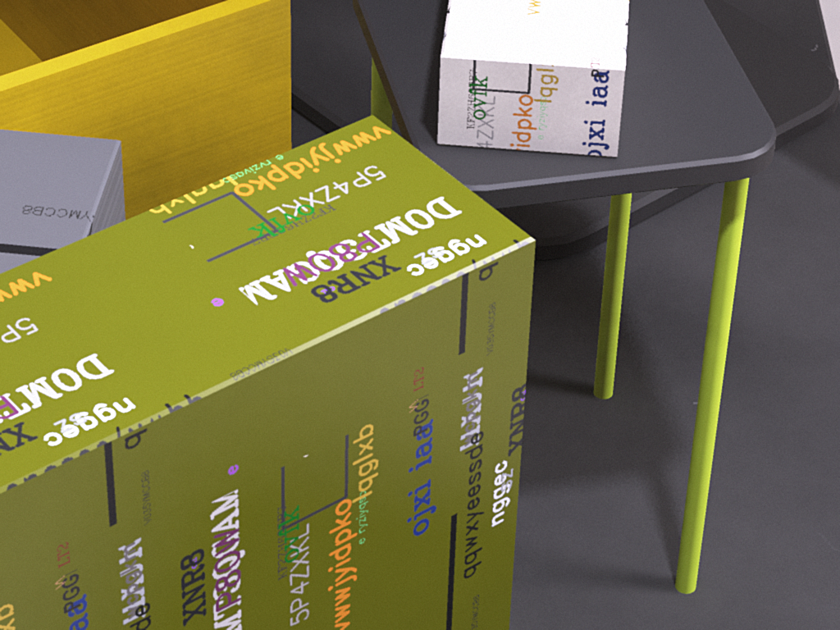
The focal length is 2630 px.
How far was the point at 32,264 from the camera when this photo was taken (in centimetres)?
57.2

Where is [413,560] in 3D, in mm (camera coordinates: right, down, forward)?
(-2, 58, 620)

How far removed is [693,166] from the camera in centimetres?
67.2

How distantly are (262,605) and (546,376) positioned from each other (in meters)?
0.284

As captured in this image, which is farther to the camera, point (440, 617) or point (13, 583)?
point (440, 617)

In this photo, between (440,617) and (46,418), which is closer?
(46,418)

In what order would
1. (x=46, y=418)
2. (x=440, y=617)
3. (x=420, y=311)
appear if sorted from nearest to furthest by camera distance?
1. (x=46, y=418)
2. (x=420, y=311)
3. (x=440, y=617)

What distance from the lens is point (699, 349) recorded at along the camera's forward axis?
87.4 centimetres

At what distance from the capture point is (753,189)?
3.097 feet

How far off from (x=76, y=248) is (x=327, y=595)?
100 millimetres

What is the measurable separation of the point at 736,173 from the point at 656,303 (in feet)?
0.717

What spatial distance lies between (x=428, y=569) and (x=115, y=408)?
0.118 m

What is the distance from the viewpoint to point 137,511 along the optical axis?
1.794ft

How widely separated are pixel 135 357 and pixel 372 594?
0.101 m

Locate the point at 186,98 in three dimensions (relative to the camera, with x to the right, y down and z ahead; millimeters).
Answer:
(-72, -67, 813)

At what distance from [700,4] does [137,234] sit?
214mm

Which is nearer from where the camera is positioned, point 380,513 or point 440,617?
point 380,513

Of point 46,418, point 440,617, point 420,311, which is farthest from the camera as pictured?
point 440,617

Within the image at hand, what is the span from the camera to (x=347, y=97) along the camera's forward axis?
0.964m

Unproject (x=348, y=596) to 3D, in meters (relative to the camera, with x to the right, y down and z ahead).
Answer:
(-0.017, 0.065, 0.611)

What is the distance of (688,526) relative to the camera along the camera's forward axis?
769 millimetres

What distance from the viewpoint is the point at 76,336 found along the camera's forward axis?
554mm

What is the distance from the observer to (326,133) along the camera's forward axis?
3.161ft
